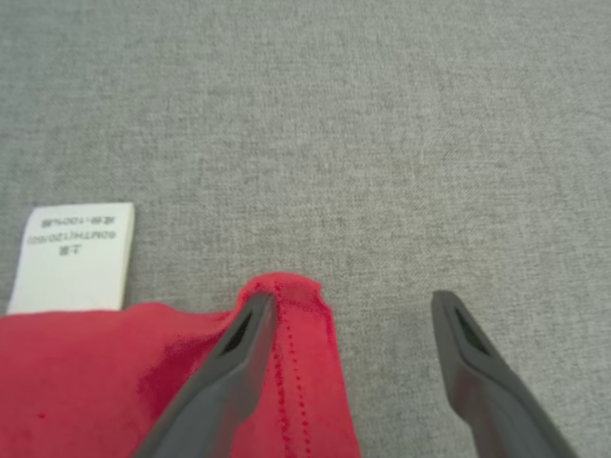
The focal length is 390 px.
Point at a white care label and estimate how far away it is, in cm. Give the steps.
Location: (74, 258)
Endpoints: (18, 260), (130, 255)
Apparent size = √((130 - 18)² + (260 - 255)²) = 112 px
Real size ≈ 2.8 cm
Distance = focal length × real size / apparent size = 390 × 2.8 / 112 = 9.8 cm
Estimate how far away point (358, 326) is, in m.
0.109
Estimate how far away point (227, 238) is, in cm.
10.9
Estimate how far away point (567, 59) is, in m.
0.157
